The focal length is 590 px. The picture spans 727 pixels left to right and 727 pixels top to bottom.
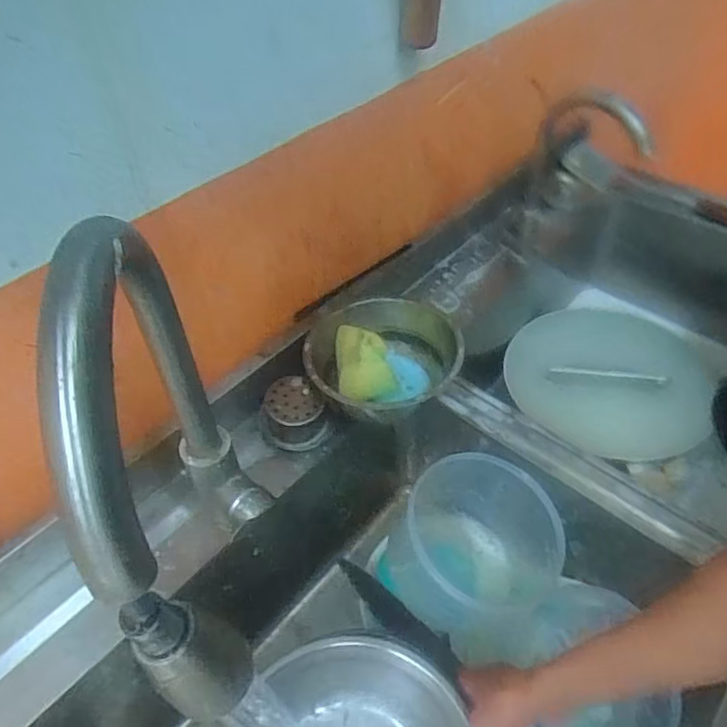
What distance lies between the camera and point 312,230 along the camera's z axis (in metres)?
0.638

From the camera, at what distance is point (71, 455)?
224 millimetres

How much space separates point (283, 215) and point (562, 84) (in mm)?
960

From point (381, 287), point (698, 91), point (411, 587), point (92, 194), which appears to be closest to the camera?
point (92, 194)

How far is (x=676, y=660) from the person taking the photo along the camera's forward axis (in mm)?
371

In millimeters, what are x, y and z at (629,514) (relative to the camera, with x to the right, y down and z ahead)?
(266, 151, 585)

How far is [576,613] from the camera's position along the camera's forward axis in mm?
650

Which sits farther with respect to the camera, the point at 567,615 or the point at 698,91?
the point at 698,91

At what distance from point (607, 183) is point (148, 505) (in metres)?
0.815

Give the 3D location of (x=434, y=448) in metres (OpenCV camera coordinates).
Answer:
(0.091, 0.110, 0.761)

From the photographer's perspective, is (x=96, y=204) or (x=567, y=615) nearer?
(x=96, y=204)

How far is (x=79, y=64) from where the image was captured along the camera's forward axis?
0.393m

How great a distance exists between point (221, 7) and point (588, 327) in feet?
2.219

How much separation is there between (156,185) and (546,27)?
3.107 feet

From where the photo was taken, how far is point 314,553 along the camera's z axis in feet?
2.446

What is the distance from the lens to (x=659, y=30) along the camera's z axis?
1.354 meters

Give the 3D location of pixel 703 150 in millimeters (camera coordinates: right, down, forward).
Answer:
(966, -606, 1666)

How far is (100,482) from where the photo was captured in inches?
9.01

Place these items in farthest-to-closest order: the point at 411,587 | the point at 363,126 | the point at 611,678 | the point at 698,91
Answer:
the point at 698,91
the point at 411,587
the point at 363,126
the point at 611,678

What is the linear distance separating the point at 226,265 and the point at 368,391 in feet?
0.691

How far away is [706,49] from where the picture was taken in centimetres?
148.3

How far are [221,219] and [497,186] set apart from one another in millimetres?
451

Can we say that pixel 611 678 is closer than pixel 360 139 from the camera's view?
Yes
